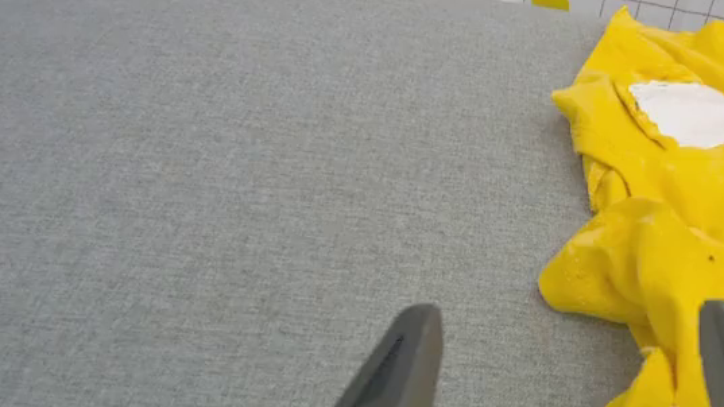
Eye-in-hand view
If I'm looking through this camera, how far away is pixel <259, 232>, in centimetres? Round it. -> 25
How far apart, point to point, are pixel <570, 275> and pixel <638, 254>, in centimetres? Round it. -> 3
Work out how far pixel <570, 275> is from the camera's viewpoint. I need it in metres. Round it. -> 0.21
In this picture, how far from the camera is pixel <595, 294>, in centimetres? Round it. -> 20
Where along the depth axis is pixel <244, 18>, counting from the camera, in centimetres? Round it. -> 38
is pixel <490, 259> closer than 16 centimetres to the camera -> No.
